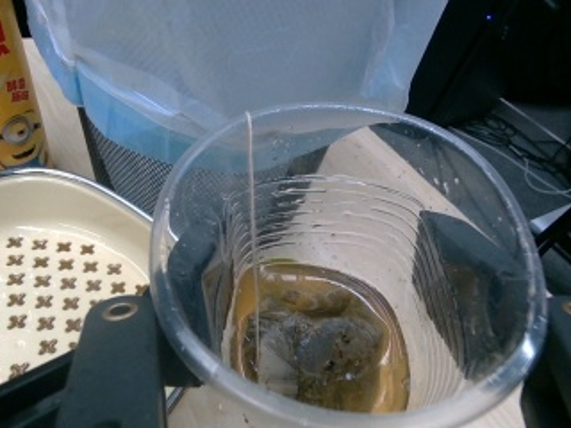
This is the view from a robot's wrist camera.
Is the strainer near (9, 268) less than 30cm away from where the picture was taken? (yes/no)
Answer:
yes
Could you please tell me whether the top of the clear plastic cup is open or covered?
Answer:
Open
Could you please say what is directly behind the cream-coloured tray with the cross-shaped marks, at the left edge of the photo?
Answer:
A yellow container with a cartoon character on it is behind the tray.
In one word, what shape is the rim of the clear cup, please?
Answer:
Round
